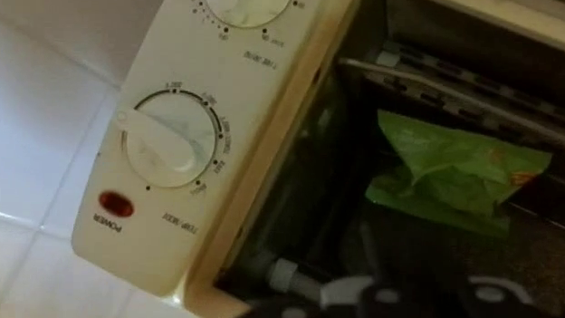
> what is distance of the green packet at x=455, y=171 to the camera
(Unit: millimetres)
340
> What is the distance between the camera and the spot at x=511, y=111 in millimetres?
335
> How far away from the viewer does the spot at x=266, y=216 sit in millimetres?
311
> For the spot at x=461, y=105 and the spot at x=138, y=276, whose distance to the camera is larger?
spot at x=461, y=105
